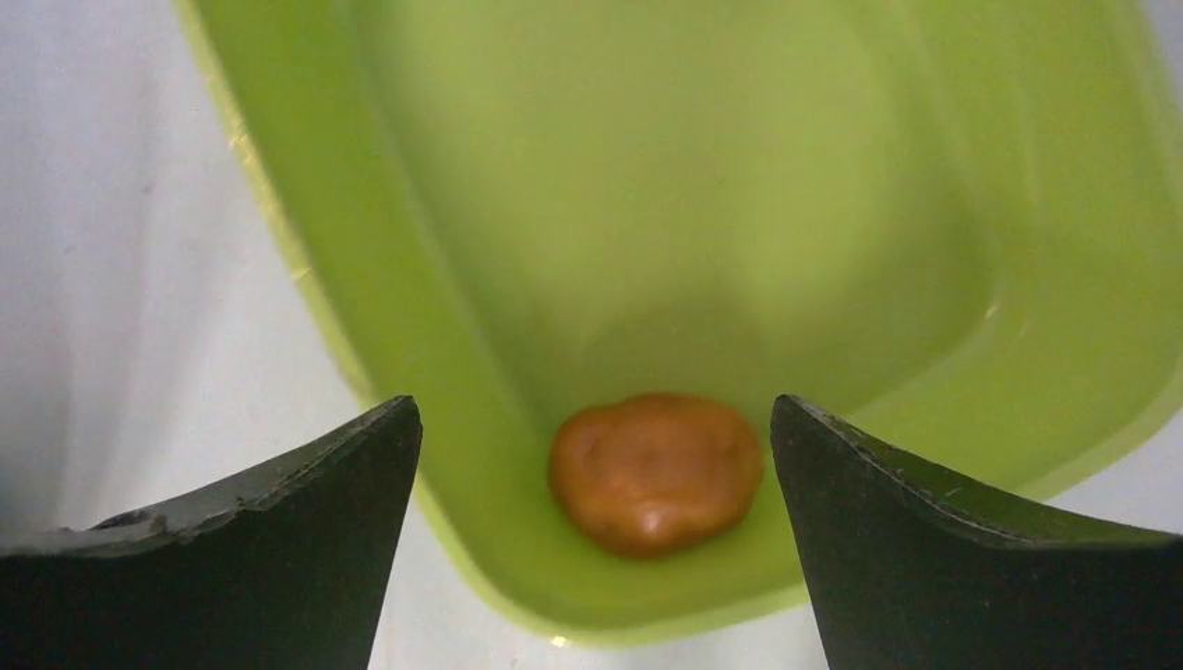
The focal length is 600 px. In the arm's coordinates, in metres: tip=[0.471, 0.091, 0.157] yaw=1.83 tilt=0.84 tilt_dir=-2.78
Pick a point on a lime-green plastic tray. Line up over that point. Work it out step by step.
Lime-green plastic tray: at (741, 201)
Where the gripper would land: (627, 359)
Offset right in the image ≈ 0.052 m
Offset up in the image ≈ 0.073 m
Image right, in the arm's axes = (cos(yaw), sin(yaw)) = (cos(1.83), sin(1.83)) = (-0.256, 0.967)
Image up, in the arm's axes = (-sin(yaw), cos(yaw)) = (-0.967, -0.256)
Move = offset right × image right + offset up × image up = 0.052 × (-0.256, 0.967) + 0.073 × (-0.967, -0.256) = (-0.084, 0.032) m
New position = tip + move = (0.471, 0.091) + (-0.084, 0.032) = (0.387, 0.123) m
Distance to move = √((-0.084)² + 0.032²) = 0.090 m
Lined up to begin with (within 0.02 m)? 0.090 ≥ 0.02, so no
